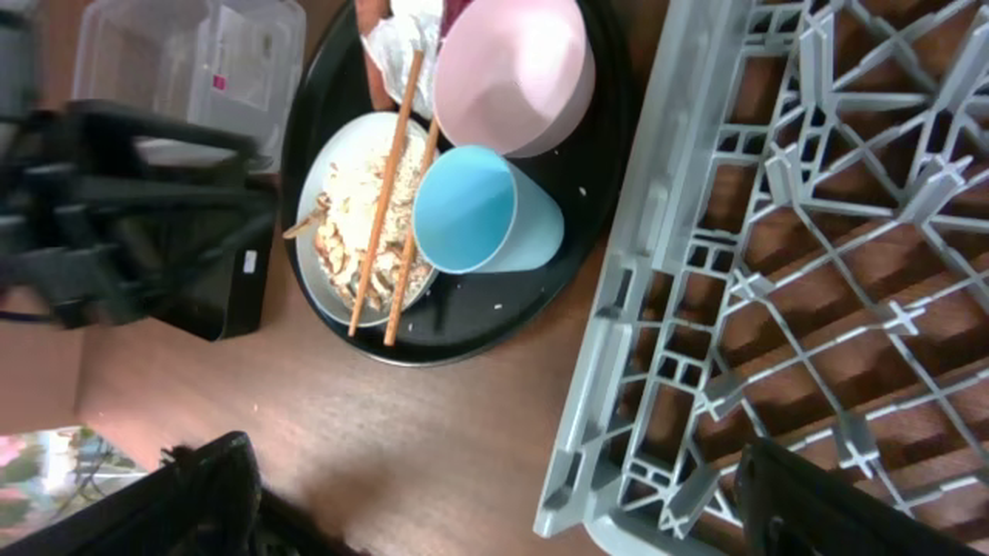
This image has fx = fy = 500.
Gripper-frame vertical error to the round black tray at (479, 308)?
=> down 11.2 centimeters
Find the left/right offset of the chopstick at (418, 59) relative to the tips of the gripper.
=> left 6.2 centimeters
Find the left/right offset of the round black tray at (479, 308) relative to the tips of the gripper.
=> left 1.0 centimeters
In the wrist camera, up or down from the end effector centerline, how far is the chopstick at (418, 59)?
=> up 6.3 centimeters
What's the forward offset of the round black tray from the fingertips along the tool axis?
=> 27.1 centimeters
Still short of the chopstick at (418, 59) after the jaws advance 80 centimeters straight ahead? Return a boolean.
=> false
